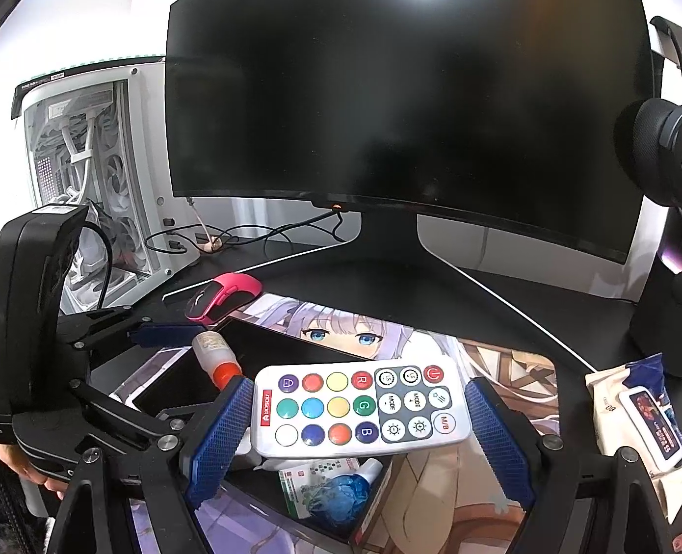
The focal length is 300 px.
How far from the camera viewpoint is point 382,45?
0.701 feet

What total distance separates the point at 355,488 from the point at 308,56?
0.367 metres

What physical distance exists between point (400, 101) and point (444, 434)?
25.8 cm

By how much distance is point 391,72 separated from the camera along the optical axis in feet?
0.735

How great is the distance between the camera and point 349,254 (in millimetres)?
491

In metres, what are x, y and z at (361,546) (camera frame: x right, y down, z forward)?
(0.009, 0.153, 0.120)

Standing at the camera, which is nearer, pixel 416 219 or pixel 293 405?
pixel 293 405

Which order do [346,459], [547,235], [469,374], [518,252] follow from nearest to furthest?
[346,459] < [547,235] < [469,374] < [518,252]

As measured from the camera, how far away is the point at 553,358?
0.852 feet

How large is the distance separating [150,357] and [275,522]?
26.5 cm

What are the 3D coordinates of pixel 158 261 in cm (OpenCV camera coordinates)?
(-32.5, -3.4, 46.5)

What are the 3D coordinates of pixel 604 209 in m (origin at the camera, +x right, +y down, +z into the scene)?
(0.231, -0.067, 0.186)

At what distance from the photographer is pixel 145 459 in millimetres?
59

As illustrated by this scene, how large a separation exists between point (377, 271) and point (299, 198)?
0.179m

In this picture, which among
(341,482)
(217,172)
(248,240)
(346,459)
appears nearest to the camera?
(341,482)

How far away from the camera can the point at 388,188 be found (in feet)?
0.914

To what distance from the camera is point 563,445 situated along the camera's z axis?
5.7 cm

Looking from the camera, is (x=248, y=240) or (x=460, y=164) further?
(x=248, y=240)

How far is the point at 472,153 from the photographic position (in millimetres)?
228

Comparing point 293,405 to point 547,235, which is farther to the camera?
point 547,235

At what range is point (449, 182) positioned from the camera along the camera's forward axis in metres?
0.250

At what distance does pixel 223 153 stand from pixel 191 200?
158mm

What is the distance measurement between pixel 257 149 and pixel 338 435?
32.1 cm
